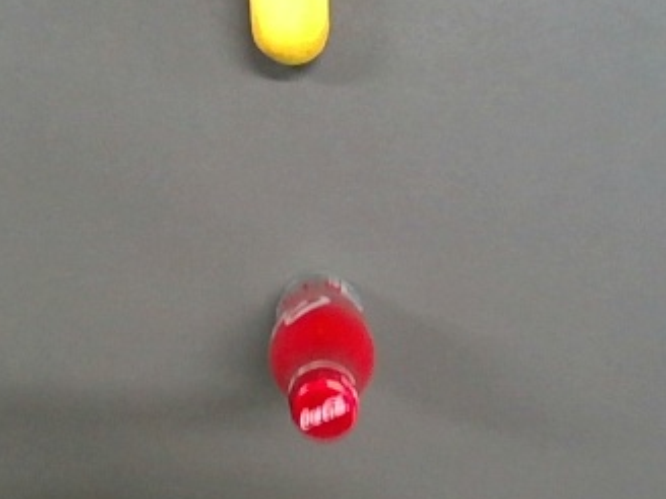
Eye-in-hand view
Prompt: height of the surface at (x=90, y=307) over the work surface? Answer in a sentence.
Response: Its height is 0.0 inches.

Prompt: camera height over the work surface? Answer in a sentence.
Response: It's 18.8 inches up.

